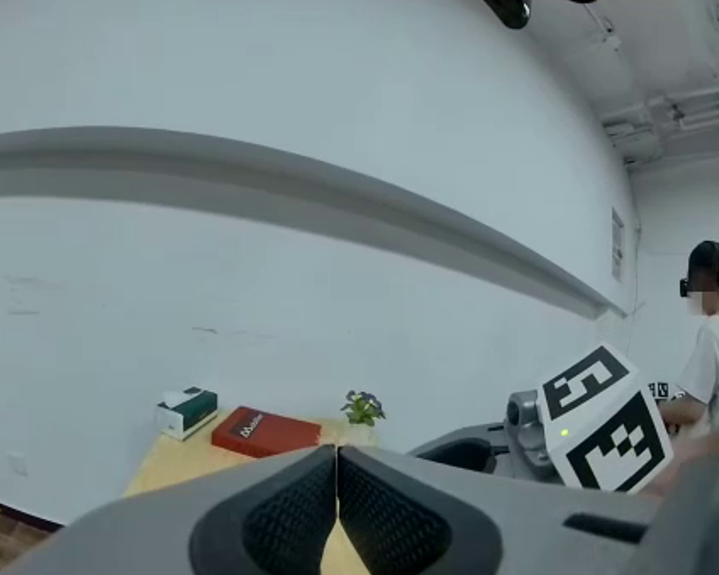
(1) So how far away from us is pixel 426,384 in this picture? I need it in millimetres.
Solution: approximately 967 mm
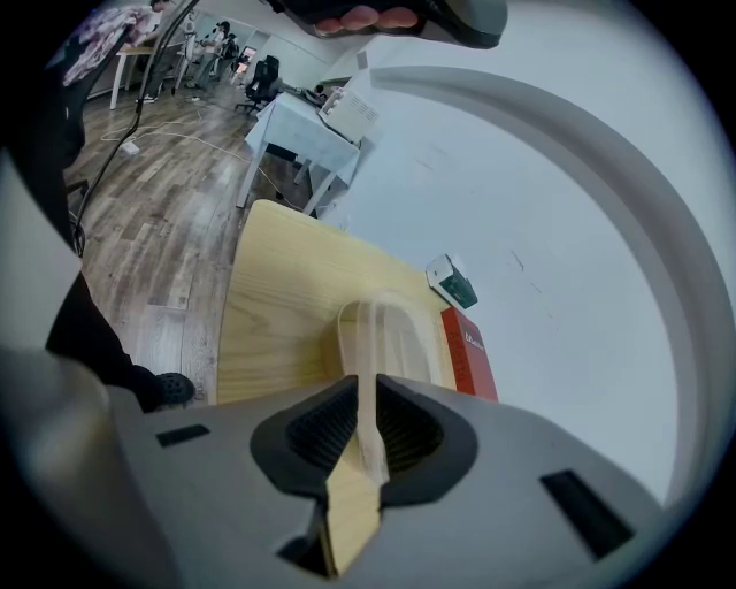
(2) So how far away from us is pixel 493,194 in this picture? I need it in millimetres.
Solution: approximately 490 mm
